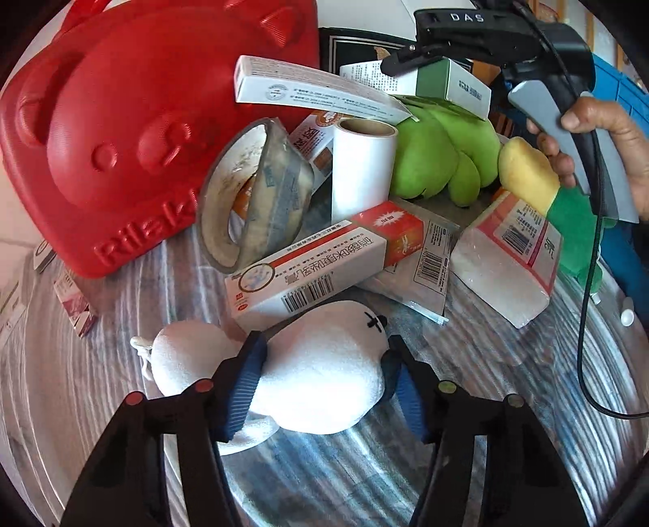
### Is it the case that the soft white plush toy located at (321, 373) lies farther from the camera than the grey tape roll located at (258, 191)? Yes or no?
no

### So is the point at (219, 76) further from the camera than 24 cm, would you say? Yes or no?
no

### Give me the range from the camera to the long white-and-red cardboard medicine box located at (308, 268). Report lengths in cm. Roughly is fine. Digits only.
15

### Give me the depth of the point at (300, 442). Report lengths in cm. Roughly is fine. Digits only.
12

